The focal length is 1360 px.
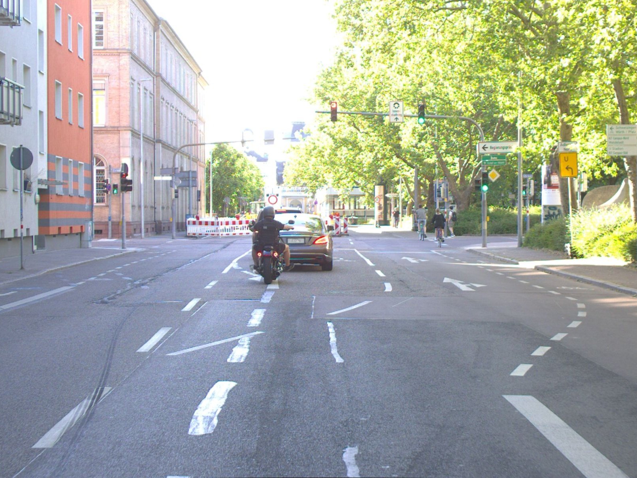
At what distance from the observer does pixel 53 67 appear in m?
47.2

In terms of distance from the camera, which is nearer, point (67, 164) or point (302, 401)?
point (302, 401)

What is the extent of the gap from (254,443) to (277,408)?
5.57ft

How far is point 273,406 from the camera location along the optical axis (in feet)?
35.2

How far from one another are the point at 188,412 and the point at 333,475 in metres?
2.57

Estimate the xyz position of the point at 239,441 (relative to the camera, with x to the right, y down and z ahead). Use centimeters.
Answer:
(-53, 134, 907)

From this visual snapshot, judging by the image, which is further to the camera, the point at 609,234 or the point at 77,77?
the point at 77,77

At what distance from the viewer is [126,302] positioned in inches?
916

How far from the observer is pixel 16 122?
3798 cm

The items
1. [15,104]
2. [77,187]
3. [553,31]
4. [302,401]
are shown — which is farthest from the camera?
[77,187]

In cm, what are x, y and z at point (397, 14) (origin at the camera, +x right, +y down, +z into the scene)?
(247, -698, 4279)

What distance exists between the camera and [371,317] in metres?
19.2

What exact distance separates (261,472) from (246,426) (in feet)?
5.69

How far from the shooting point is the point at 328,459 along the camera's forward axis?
853 centimetres

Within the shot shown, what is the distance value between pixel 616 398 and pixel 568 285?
17.6 meters

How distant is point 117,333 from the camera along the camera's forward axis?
17.2 meters

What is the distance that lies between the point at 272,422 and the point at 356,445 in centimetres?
114

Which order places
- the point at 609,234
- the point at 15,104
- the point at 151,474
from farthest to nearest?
the point at 609,234, the point at 15,104, the point at 151,474

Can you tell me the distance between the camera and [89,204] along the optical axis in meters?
53.5

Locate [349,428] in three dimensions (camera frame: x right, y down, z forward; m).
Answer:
(0.22, 1.36, 9.84)

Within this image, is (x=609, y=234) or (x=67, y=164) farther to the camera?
(x=67, y=164)

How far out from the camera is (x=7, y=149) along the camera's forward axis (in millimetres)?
38818

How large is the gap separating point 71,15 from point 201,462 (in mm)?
43977
